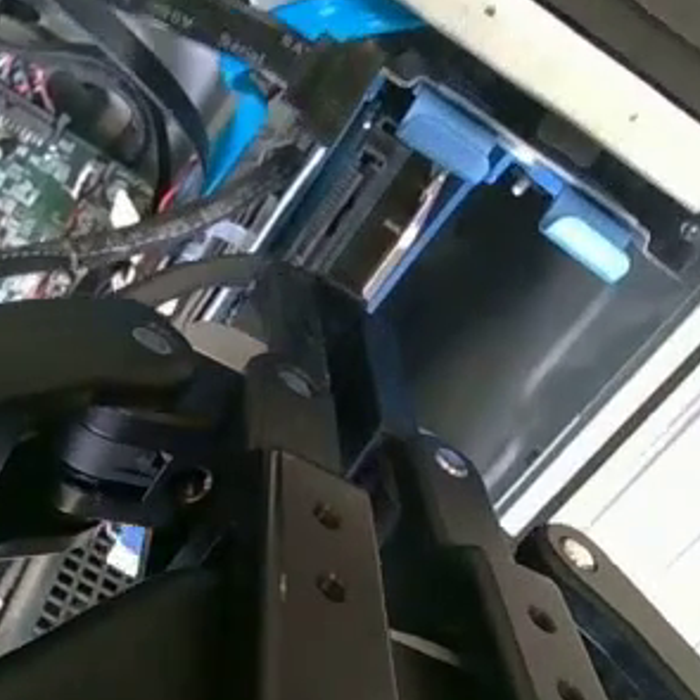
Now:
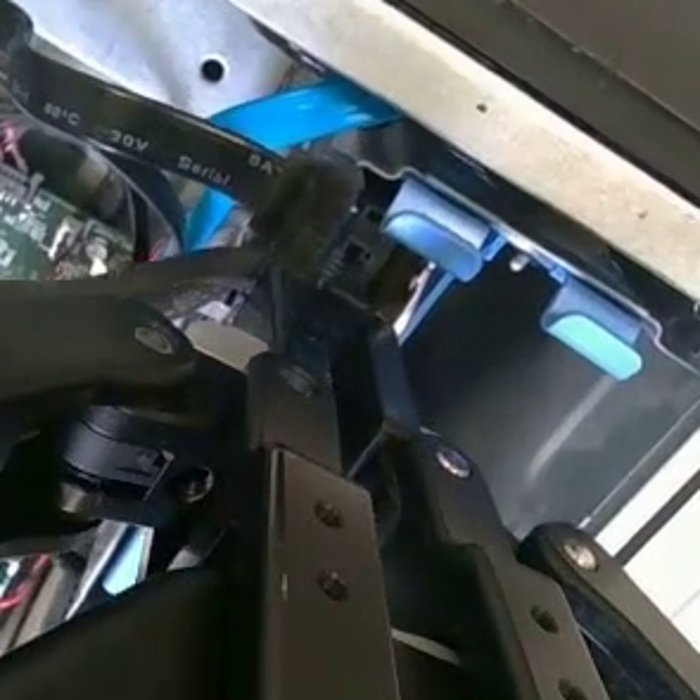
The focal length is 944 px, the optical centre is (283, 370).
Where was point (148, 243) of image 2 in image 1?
[170, 177]
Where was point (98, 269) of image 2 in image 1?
[117, 214]
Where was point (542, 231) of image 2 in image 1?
[542, 136]
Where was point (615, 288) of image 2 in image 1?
[607, 195]
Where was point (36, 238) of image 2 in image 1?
[60, 179]
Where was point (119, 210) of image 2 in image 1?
[140, 154]
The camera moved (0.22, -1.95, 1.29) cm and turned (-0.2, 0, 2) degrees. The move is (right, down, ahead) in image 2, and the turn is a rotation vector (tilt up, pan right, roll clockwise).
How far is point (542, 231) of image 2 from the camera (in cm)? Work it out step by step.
Same point in image 1: (542, 136)
Lens distortion: small
Corrected for the turn = (542, 136) rotated by (0.2, 0, -2) degrees = (534, 124)
Disparity in y = 124 − 231 = -107 px
Pixels from centre = 124 − 370 = -246 px
Depth = (focal length × move down − pixels from centre × move ahead) / disparity = (944 × (-1.95) − (-246) × 1.29) / (-107) = (-1840.8 − (-317.34)) / (-107) = -1523.46 / (-107) = 14.2 cm
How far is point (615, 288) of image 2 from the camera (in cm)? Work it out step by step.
Same point in image 1: (607, 195)
Lens distortion: small
Corrected for the turn = (607, 195) rotated by (0.2, 0, -2) degrees = (601, 180)
Disparity in y = 180 − 288 = -108 px
Pixels from centre = 180 − 370 = -190 px
Depth = (focal length × move down − pixels from centre × move ahead) / disparity = (944 × (-1.95) − (-190) × 1.29) / (-108) = (-1840.8 − (-245.1)) / (-108) = -1595.7 / (-108) = 14.8 cm
